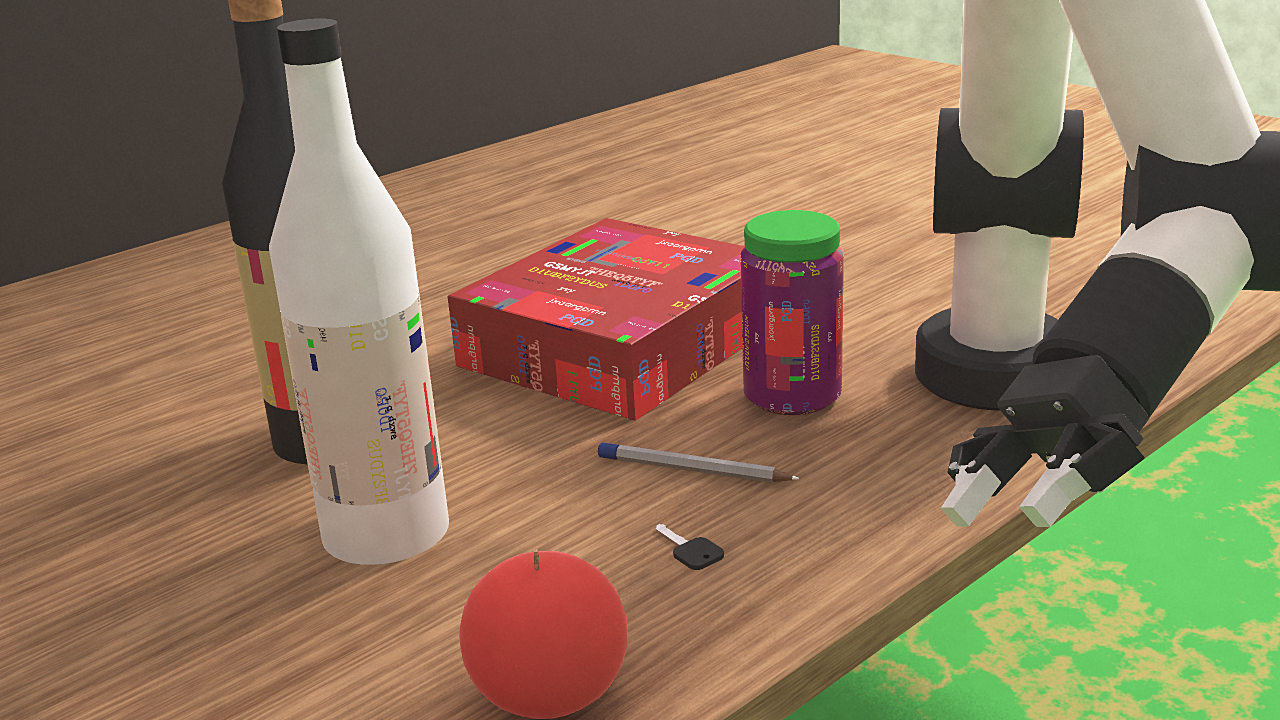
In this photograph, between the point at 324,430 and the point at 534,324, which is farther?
the point at 534,324

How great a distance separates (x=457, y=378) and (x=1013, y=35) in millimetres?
460

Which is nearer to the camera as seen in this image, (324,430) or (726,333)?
(324,430)

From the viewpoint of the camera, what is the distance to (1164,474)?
8.118ft

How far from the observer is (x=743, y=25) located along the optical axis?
69.67 inches

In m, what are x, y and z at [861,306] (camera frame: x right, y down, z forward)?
(0.176, -0.043, 1.080)

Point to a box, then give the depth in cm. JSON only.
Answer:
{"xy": [605, 316], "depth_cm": 94.3}

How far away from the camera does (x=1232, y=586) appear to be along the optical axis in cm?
215.9

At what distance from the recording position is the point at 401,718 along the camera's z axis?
66.1cm

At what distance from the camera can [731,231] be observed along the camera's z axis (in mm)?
1249

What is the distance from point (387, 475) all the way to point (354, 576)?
6.3 centimetres

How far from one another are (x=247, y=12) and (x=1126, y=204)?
509mm

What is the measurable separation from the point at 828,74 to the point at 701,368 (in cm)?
88.4

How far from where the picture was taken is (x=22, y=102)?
118.6 centimetres

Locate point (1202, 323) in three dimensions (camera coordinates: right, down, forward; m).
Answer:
(0.273, -0.018, 0.659)

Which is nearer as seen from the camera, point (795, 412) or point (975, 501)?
point (975, 501)

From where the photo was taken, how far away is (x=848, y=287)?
3.662ft

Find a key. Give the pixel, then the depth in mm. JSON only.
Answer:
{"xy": [692, 549], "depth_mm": 775}

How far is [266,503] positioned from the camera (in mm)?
852
